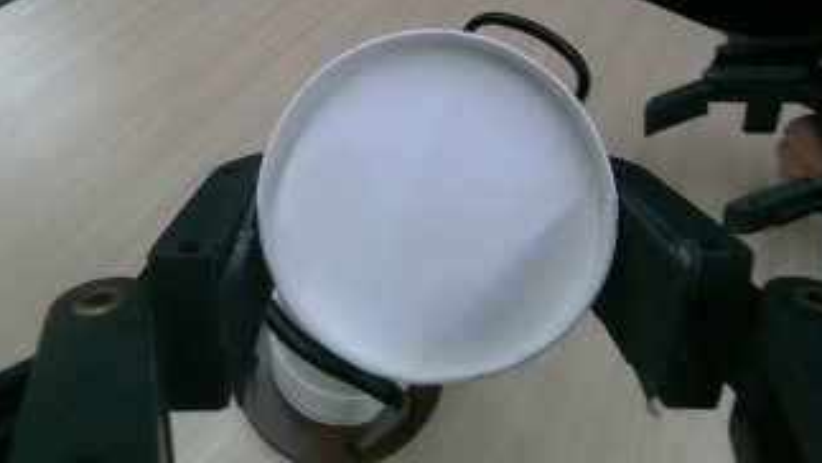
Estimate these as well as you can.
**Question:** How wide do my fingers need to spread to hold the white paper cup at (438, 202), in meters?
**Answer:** 0.053 m

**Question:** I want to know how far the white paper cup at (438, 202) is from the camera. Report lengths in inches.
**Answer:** 3.3 in

